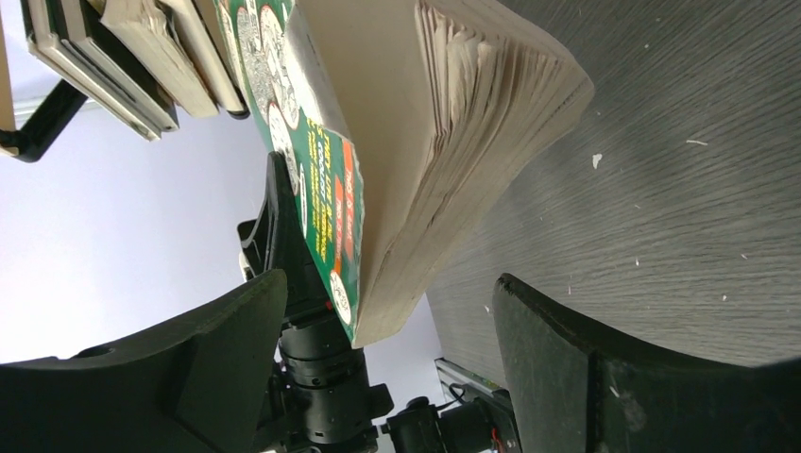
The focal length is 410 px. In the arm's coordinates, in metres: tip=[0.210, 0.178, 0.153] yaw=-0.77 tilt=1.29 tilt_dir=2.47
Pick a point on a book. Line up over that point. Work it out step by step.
Book: at (413, 93)
Going straight down, the gripper lands at: (396, 278)
Error right in the image ≈ -0.010 m (measured parallel to the ground, though from here the point appears right of the landing spot)
Error up in the image ≈ 0.071 m
Image right, in the arm's axes = (cos(yaw), sin(yaw)) = (cos(-0.77), sin(-0.77)) = (0.718, -0.696)
Image up, in the arm's axes = (-sin(yaw), cos(yaw)) = (0.696, 0.718)
Move = error right * image right + error up * image up = -0.010 * (0.718, -0.696) + 0.071 * (0.696, 0.718) = (0.042, 0.058) m
New position = tip + move = (0.210, 0.178) + (0.042, 0.058) = (0.252, 0.236) m
Length of the move = sqrt(0.042^2 + 0.058^2) = 0.072 m
Lined up already (within 0.02 m)? 0.072 >= 0.02, so no
